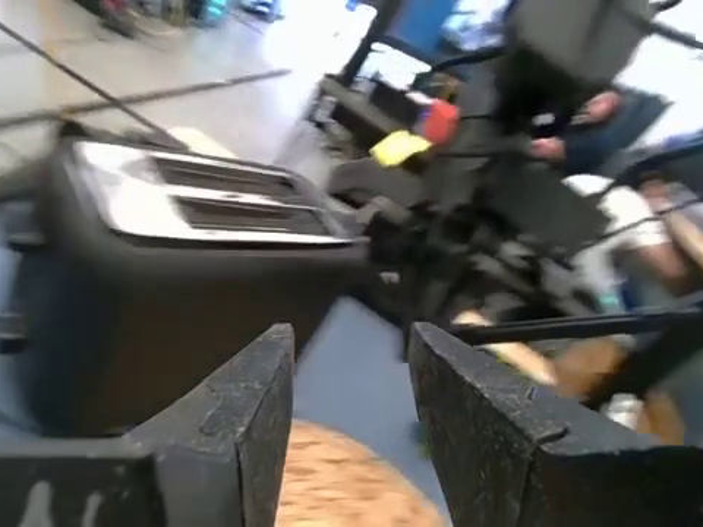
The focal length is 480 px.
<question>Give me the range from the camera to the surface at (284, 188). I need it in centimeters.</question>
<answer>40.2 cm.</answer>
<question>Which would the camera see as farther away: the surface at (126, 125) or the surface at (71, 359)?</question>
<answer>That would be the surface at (126, 125).</answer>
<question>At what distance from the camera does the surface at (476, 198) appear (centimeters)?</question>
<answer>Roughly 28.9 cm from the viewpoint.</answer>
